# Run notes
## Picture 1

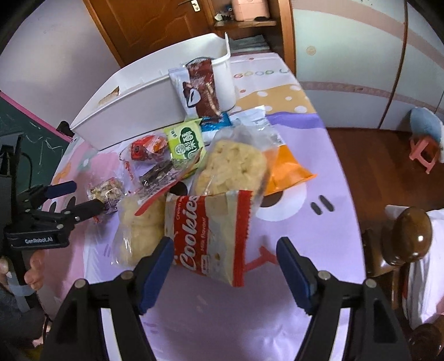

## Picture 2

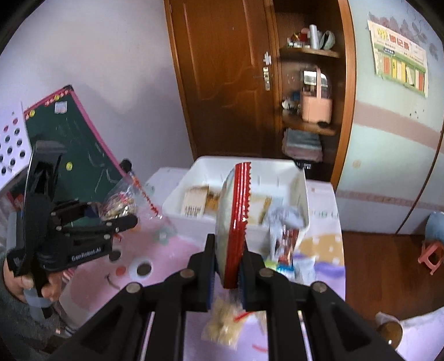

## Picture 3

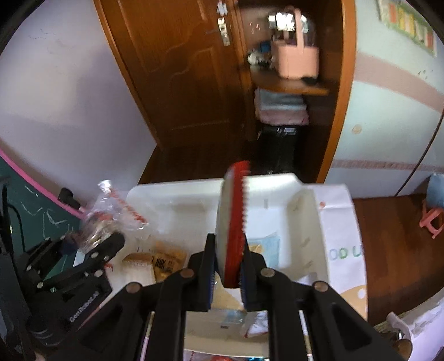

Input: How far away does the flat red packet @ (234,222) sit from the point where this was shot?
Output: Approx. 9.0 cm.
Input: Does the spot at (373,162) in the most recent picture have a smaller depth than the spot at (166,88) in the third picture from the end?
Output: Nope.
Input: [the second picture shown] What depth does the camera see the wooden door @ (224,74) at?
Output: Approx. 128.9 cm.
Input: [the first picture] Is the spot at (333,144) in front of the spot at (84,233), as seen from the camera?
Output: Nope.
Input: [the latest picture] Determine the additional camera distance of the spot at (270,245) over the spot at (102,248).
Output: Approx. 13.8 cm.
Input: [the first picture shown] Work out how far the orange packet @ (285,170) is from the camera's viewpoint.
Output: Approx. 15.6 cm.
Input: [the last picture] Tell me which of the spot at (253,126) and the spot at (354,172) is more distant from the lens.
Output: The spot at (253,126).
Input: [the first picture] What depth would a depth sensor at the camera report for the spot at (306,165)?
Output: Approx. 17.3 cm.
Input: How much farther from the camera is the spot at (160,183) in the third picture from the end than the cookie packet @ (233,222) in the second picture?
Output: 6.8 cm.
